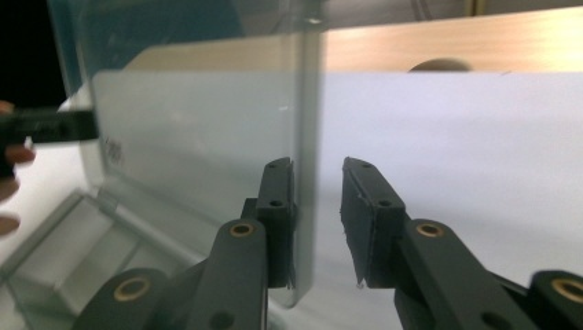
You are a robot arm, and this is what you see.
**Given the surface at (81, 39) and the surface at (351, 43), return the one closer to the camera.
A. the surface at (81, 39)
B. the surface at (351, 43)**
A.

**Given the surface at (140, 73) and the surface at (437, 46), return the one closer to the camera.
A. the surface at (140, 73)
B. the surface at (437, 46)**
A.

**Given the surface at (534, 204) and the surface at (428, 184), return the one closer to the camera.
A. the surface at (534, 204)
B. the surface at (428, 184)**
A.

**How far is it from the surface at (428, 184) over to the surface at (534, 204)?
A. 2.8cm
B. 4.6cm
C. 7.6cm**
B.

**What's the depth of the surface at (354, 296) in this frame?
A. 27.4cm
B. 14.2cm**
B.

